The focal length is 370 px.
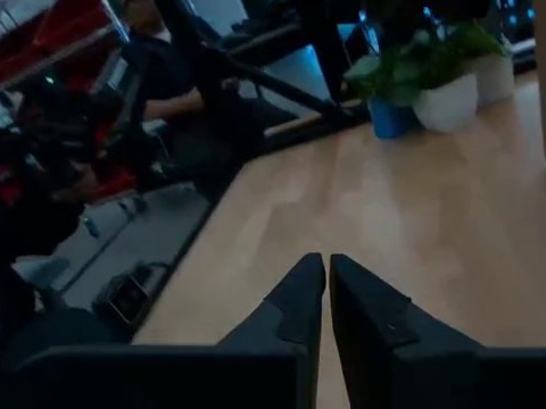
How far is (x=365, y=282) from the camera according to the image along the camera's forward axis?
8.3 cm

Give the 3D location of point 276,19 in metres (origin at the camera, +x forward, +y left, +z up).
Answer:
(1.085, -0.012, 0.545)

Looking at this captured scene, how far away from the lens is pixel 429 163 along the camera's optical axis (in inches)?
18.76

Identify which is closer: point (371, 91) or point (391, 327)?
point (391, 327)

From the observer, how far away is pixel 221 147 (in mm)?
819

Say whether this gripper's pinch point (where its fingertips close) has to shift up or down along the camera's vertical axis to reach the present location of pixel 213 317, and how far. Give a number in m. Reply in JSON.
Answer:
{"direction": "down", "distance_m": 0.098}

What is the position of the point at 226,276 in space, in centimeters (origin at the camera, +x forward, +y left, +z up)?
(44.4, 5.5, -8.7)

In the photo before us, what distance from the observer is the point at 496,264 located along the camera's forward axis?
29.1 centimetres

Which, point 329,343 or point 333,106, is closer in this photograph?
point 329,343

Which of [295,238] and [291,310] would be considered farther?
[295,238]

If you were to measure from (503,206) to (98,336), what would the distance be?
43.9 cm

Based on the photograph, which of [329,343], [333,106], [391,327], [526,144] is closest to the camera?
[391,327]

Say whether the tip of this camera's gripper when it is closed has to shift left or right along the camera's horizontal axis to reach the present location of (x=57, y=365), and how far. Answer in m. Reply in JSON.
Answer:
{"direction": "left", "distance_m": 0.035}

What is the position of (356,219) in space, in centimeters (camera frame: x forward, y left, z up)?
(43.3, -9.9, -1.8)

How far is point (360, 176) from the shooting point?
1.729ft

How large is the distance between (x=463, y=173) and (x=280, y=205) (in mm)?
251

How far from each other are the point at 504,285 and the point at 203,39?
26.51 inches

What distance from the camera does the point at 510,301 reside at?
25.6 centimetres

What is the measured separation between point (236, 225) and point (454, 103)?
1.177 ft

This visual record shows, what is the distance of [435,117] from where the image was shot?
515mm

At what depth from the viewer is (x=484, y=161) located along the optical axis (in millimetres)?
425

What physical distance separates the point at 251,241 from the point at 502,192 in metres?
0.298

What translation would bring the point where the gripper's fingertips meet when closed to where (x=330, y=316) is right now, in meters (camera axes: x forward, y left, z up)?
(-0.013, 0.000, -0.010)

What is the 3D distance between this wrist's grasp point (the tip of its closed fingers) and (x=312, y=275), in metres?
0.023

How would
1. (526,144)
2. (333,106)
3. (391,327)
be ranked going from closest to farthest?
(391,327)
(526,144)
(333,106)

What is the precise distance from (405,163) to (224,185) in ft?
1.207

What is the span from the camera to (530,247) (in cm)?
29.1
